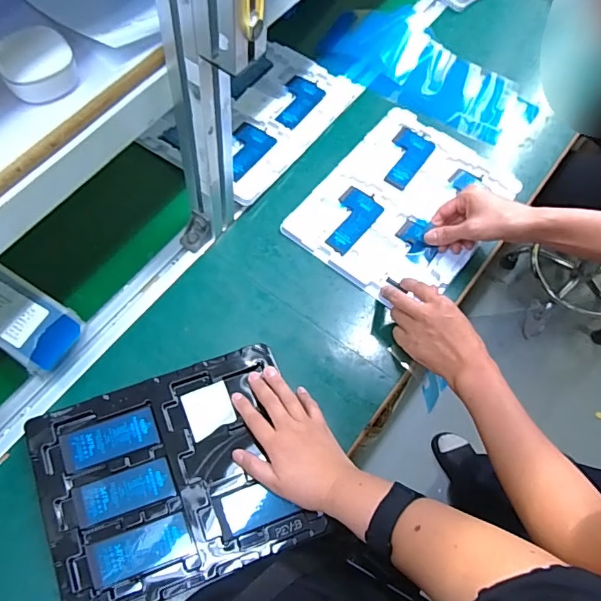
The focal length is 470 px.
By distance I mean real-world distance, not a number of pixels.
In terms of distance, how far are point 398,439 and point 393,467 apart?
0.081 meters

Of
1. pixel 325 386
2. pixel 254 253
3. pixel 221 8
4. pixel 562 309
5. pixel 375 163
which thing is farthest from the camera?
pixel 562 309

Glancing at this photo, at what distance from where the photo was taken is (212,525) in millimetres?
443

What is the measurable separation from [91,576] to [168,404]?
184 millimetres

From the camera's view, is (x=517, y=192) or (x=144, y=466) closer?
(x=144, y=466)

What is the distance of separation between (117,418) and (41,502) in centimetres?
11.0

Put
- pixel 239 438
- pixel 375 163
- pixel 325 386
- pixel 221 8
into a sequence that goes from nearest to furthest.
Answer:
pixel 221 8, pixel 239 438, pixel 325 386, pixel 375 163

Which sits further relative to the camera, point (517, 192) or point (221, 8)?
point (517, 192)

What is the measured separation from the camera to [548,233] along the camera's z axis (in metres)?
0.593

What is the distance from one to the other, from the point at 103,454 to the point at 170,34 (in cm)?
39.2

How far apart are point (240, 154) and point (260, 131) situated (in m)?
0.055

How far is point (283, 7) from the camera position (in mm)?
562

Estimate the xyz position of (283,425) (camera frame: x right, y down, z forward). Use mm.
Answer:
(-18, 131, 472)

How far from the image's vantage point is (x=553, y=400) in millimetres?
1416

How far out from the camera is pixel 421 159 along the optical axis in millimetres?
731

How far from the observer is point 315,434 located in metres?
0.471

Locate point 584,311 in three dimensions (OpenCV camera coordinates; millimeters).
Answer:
(867, 48, 1507)

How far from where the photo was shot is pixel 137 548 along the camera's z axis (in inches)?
16.66

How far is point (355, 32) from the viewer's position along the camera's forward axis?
0.867m

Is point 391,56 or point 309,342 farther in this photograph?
point 391,56

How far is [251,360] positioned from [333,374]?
10.2 cm

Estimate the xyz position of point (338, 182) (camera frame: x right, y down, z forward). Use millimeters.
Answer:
(50, -158, 694)

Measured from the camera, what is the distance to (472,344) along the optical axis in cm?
53.4
